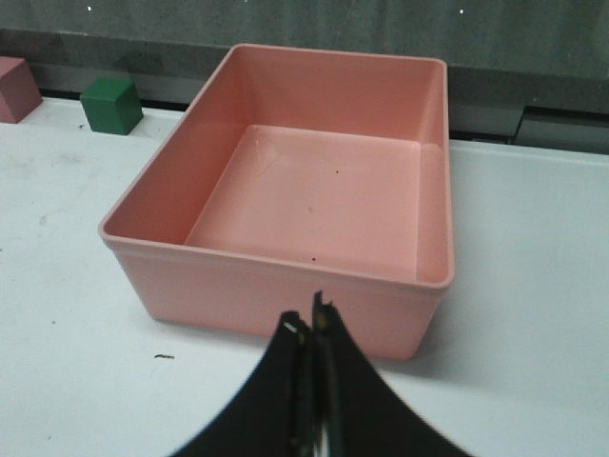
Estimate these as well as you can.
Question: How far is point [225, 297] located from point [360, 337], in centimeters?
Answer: 10.3 centimeters

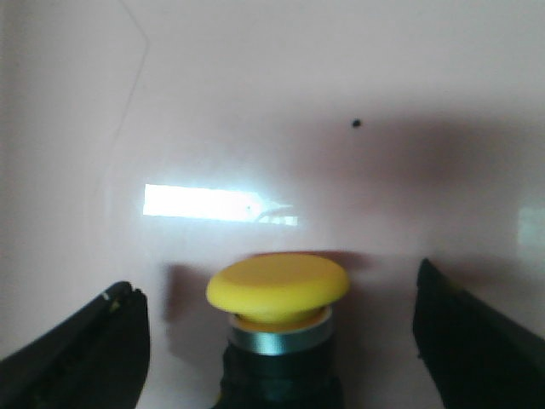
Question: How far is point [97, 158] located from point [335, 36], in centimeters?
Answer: 9.0 centimeters

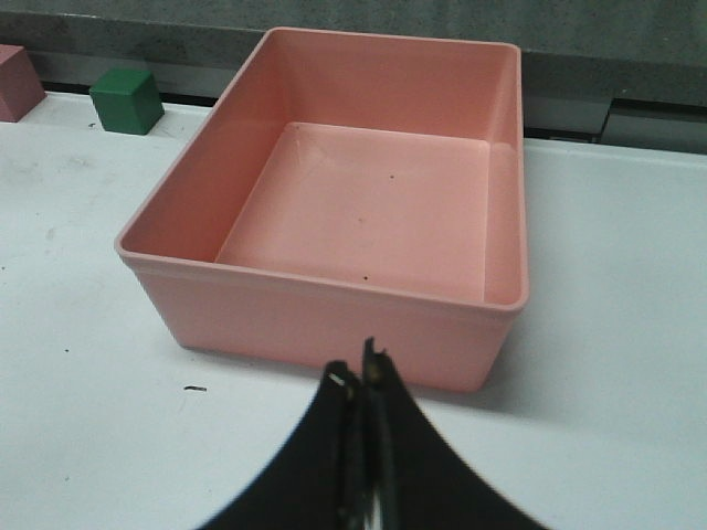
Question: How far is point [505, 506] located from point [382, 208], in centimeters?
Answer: 43.6 centimeters

